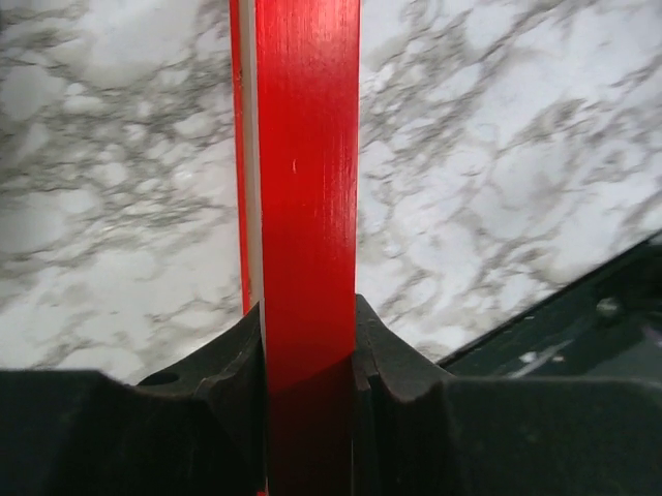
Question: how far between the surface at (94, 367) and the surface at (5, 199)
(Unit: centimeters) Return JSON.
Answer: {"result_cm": 18.2}

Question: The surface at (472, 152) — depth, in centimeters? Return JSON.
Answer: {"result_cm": 46.4}

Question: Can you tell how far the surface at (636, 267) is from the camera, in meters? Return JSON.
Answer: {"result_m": 0.540}

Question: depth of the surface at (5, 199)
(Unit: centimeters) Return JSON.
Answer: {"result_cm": 37.2}

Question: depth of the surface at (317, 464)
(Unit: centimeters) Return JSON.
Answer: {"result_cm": 9.4}

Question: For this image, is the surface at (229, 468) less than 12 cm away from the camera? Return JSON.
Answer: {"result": true}

